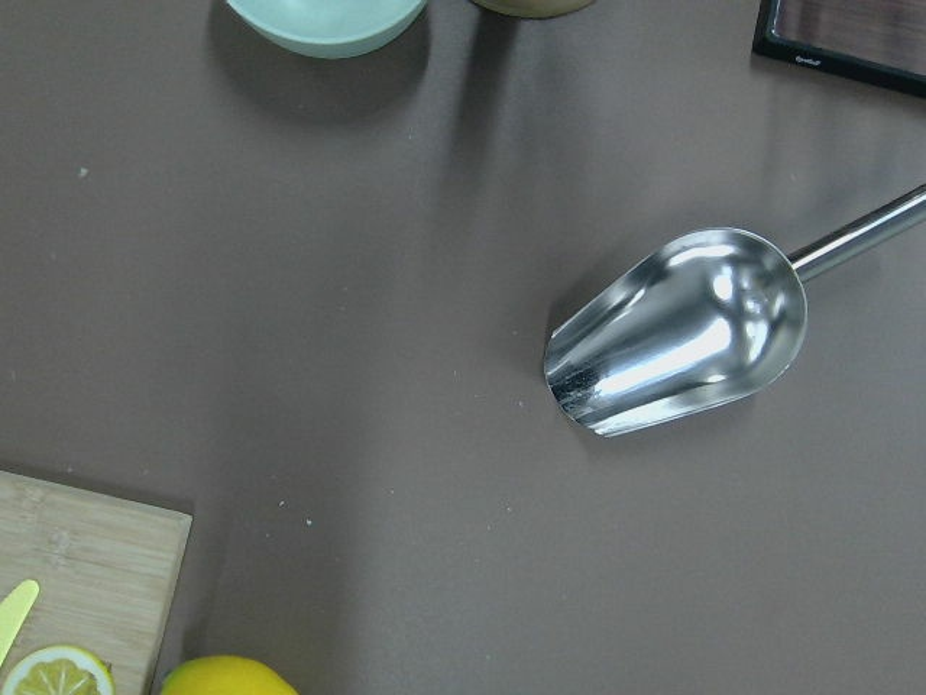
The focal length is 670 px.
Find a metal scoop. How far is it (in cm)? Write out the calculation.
Location: (702, 325)
Edge pixels: (719, 229), (766, 384)
Size in pixels = √((766 - 719)² + (384 - 229)²) = 162 px
True size ≈ 9.3 cm
Depth = focal length · true size / size in pixels = 670 · 9.3 / 162 = 38.5 cm
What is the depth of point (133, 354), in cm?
39.5
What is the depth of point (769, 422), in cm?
41.5
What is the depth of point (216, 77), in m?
0.408
